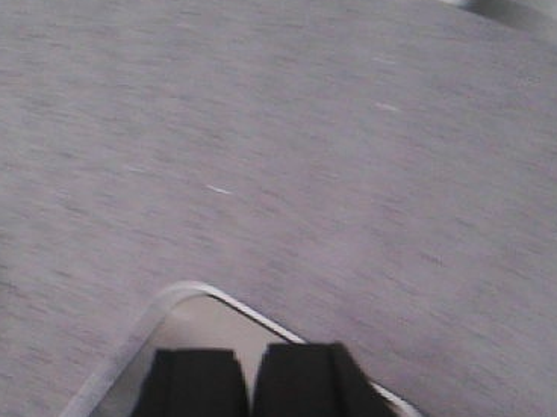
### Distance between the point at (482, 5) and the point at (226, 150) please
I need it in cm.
20.7 cm

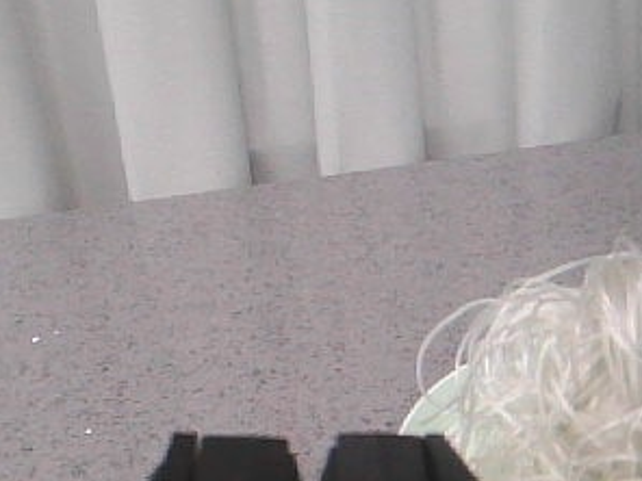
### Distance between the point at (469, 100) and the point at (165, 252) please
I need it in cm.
25.0 cm

